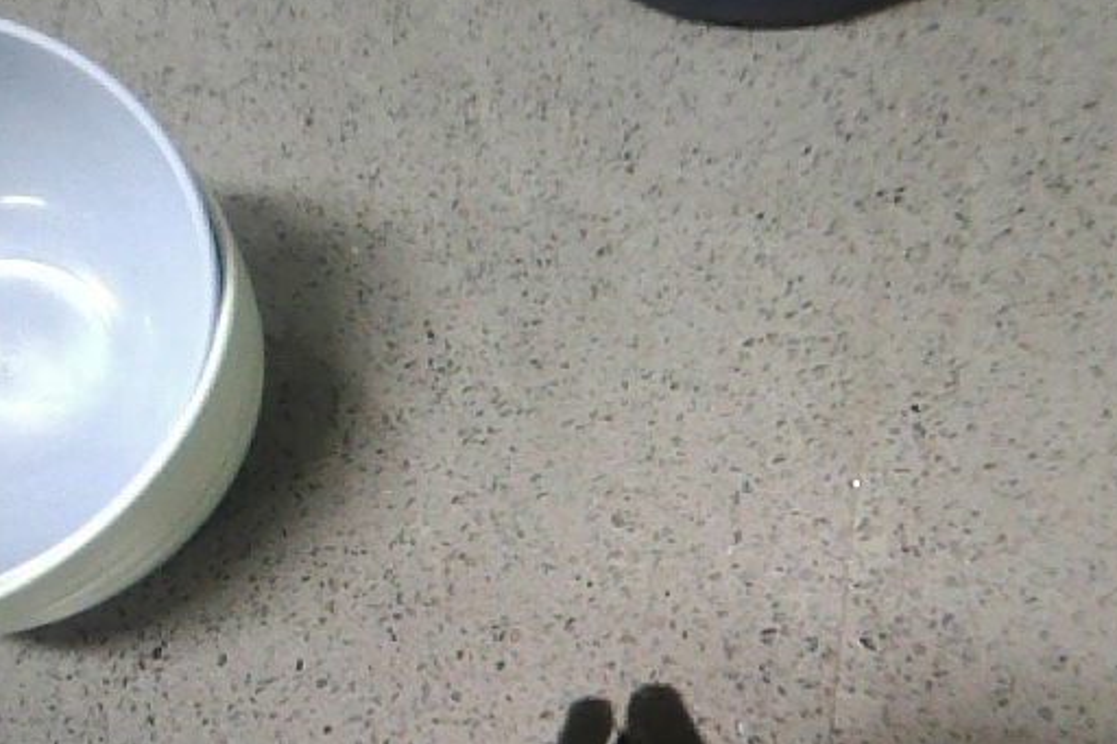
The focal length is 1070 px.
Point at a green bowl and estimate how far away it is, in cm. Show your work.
Position in the image: (221, 422)
Endpoints: (95, 66), (95, 605)
Apparent span = 605 - 66 = 539 px
Actual span ~ 11.9 cm
Depth = focal length * actual span / apparent span = 1070 * 11.9 / 539 = 23.6 cm
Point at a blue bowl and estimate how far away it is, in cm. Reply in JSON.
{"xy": [35, 345], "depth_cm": 28.8}
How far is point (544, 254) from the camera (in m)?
0.301
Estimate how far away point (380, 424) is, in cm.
28.6
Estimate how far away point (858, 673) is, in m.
0.239
